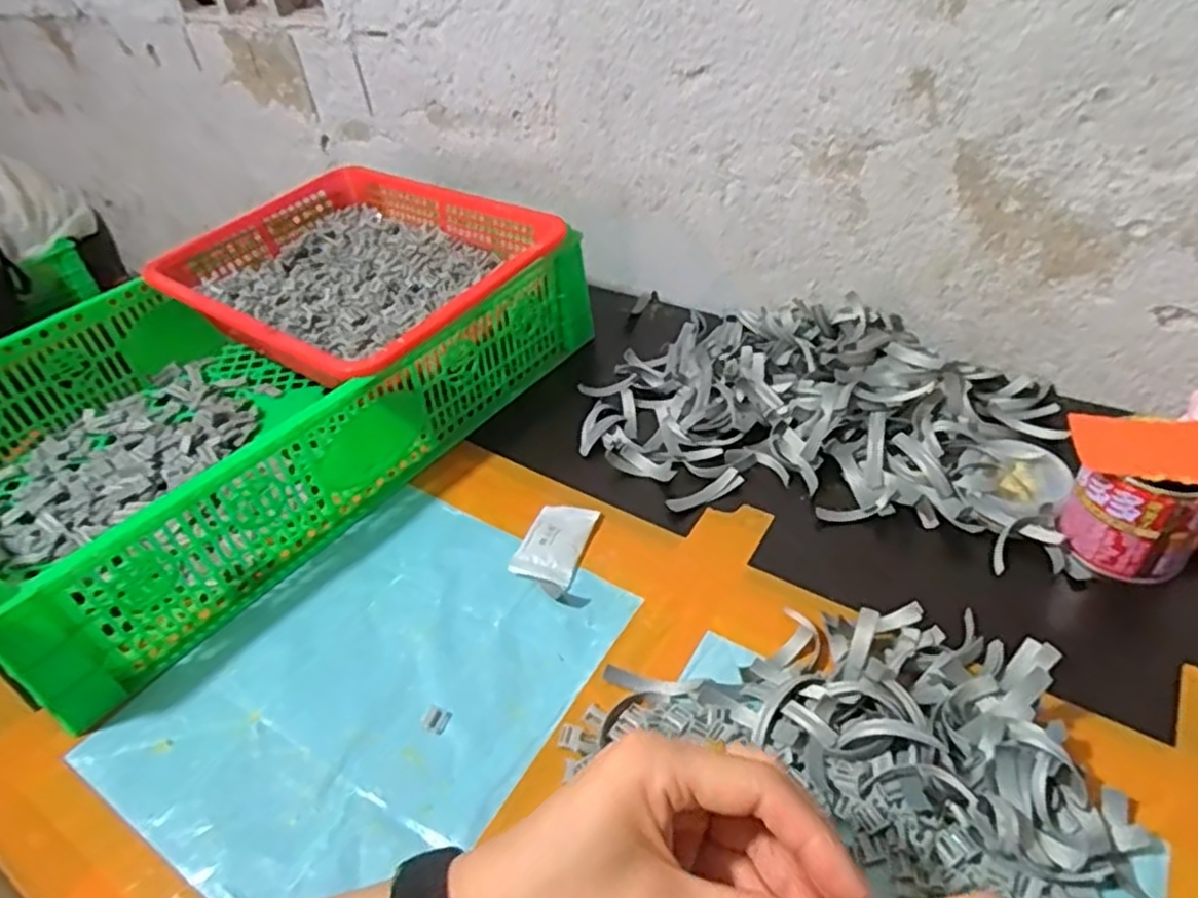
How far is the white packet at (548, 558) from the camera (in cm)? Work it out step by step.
Edges: (595, 510), (551, 597)
Real size ≈ 6.3 cm
Size in the image = √((595 - 551)² + (597 - 510)²) = 97 px
Focal length ≈ 750 px
Depth = focal length · real size / size in the image = 750 · 6.3 / 97 = 48.7 cm
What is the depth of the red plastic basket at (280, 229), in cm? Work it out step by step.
Edges: (142, 276), (565, 223)
Real size ≈ 35.9 cm
Size in the image = √((565 - 142)² + (276 - 223)²) = 426 px
Depth = focal length · real size / size in the image = 750 · 35.9 / 426 = 63.2 cm
